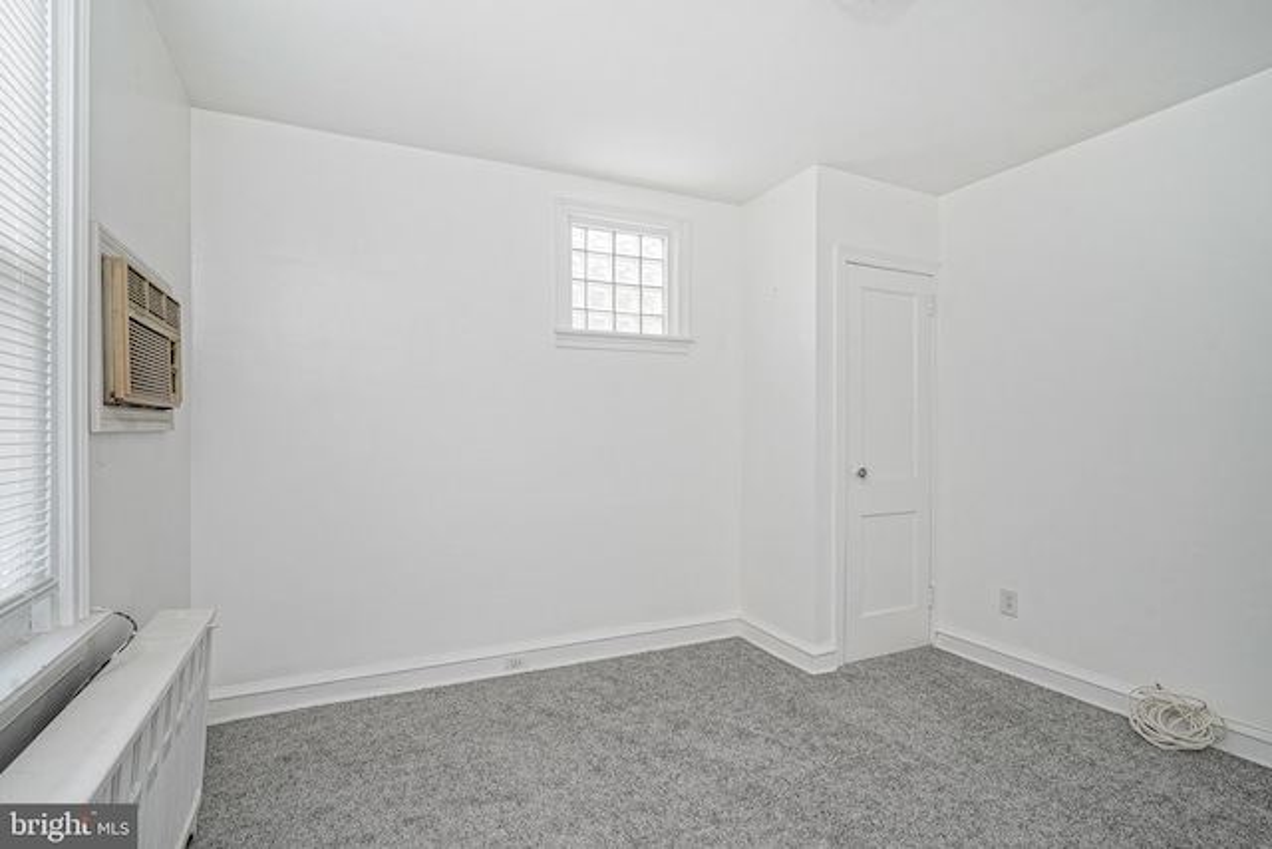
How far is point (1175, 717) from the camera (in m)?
2.422
